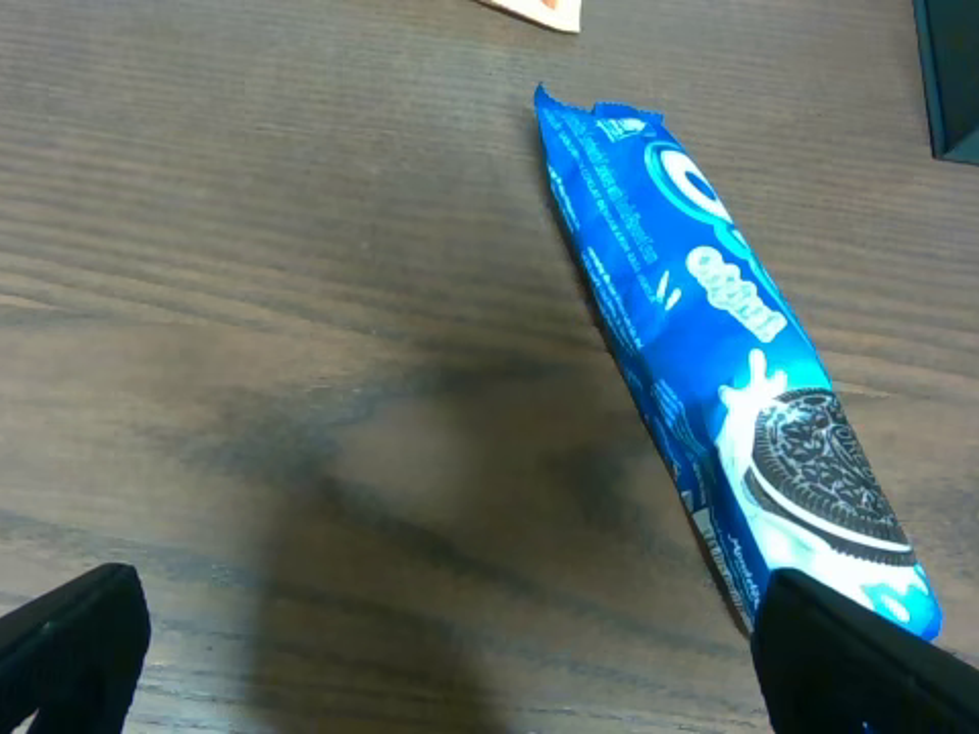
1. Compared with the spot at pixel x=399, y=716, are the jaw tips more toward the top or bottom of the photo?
top
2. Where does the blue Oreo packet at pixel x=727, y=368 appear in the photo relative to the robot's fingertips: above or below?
above
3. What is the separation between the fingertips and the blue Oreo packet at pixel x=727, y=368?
109 mm
